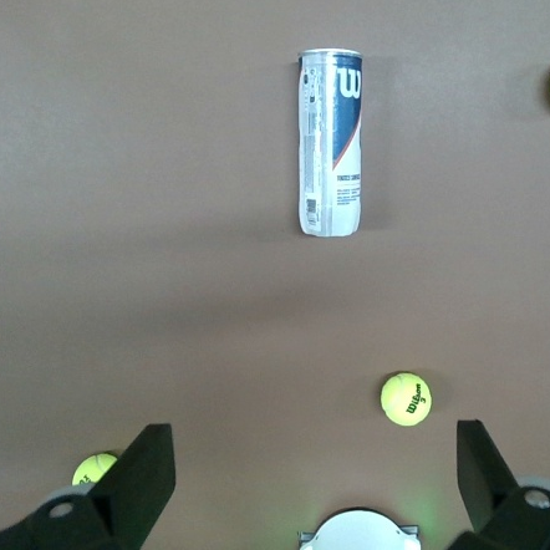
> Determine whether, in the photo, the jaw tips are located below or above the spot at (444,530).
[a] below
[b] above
b
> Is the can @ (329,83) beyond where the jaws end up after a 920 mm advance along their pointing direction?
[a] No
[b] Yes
a
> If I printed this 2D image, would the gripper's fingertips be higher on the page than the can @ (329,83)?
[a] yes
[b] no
b
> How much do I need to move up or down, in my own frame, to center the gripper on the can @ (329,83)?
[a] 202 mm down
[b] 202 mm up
b
